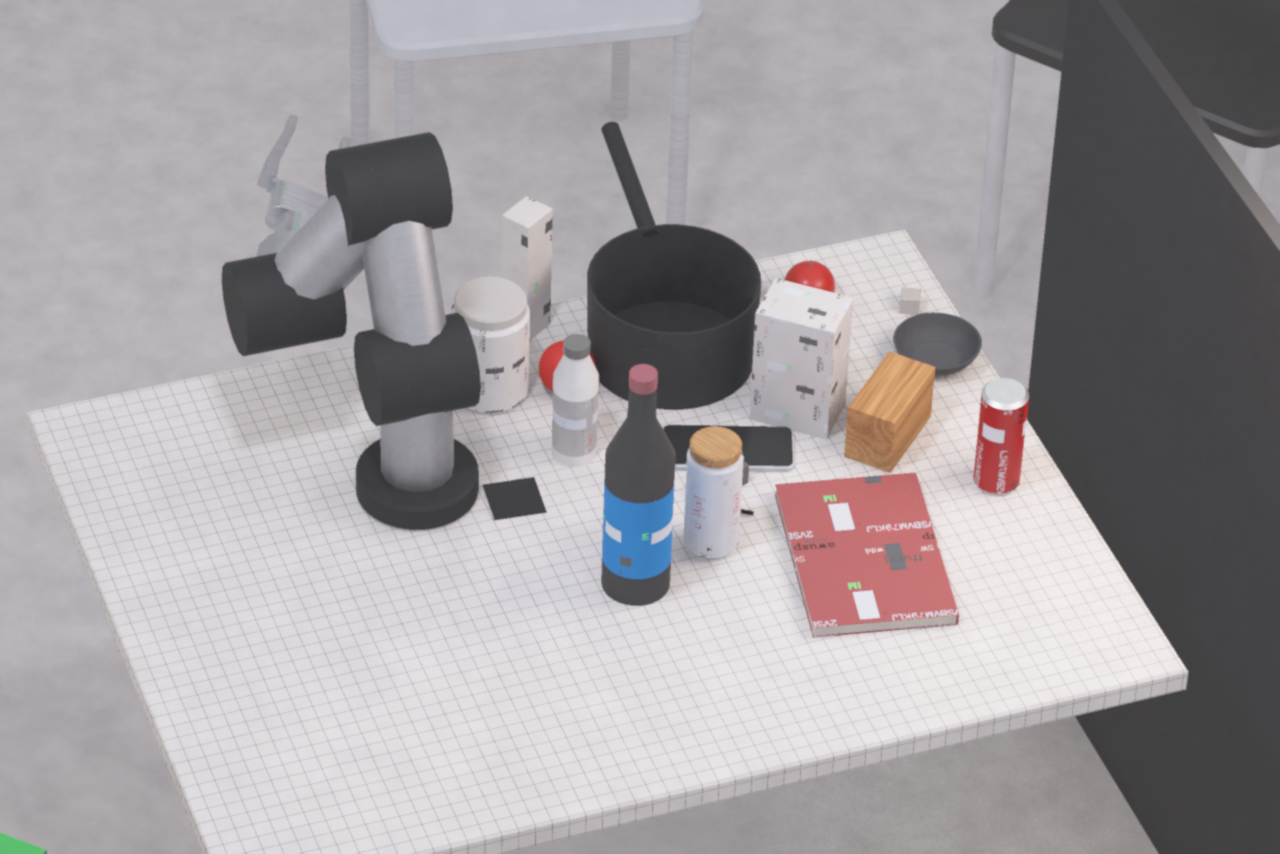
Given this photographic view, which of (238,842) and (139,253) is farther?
(139,253)

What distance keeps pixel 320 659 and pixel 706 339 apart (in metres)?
0.607

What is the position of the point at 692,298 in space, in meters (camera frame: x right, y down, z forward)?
(0.061, -0.150, 5.822)

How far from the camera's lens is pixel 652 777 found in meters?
5.237

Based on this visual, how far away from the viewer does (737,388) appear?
571.5 centimetres

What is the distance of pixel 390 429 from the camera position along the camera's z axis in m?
5.473

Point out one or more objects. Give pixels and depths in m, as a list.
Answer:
- book (865, 555): 5.487 m
- bowl (938, 341): 5.785 m

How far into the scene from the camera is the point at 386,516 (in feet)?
18.085

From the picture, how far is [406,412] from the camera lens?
17.782 ft

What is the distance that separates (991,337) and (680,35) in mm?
624

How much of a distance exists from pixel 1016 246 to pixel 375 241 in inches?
71.66

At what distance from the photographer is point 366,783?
5219 mm

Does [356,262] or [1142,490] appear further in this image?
[1142,490]

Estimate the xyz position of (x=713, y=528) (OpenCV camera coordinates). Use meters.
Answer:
(0.081, 0.111, 5.462)

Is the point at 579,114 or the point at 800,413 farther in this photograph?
the point at 579,114

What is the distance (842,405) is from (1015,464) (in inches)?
9.25

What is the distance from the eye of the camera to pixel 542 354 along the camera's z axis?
18.657ft

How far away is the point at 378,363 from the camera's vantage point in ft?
17.684
